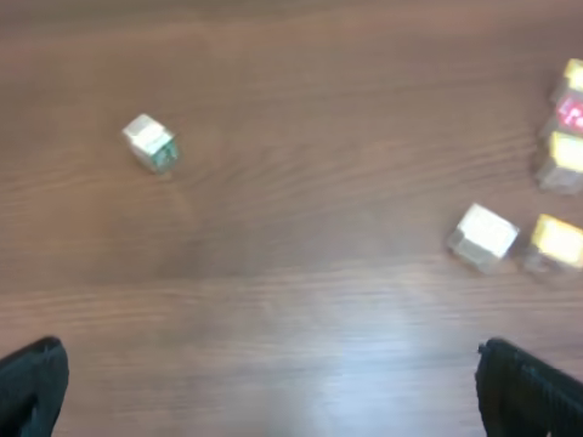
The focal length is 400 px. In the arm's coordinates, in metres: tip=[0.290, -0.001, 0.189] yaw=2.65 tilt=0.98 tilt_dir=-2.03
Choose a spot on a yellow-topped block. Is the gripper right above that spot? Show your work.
Yellow-topped block: at (562, 242)
Spot straight below the gripper: (276, 413)
Offset right in the picture: about 0.209 m
Offset up in the picture: about 0.111 m
Picture right, in the arm's axes = (cos(yaw), sin(yaw)) = (cos(2.65), sin(2.65)) = (-0.882, 0.472)
Picture up, in the arm's axes = (-sin(yaw), cos(yaw)) = (-0.472, -0.882)
Move = offset right * picture right + offset up * picture up = 0.209 * (-0.882, 0.472) + 0.111 * (-0.472, -0.882) = (-0.237, 0.001) m
Goal = tip + move = (0.290, -0.001) + (-0.237, 0.001) = (0.053, 0.000) m
Distance to move = sqrt((-0.237)^2 + 0.001^2) = 0.237 m
Lined up (within 0.02 m)? 0.237 >= 0.02, so no
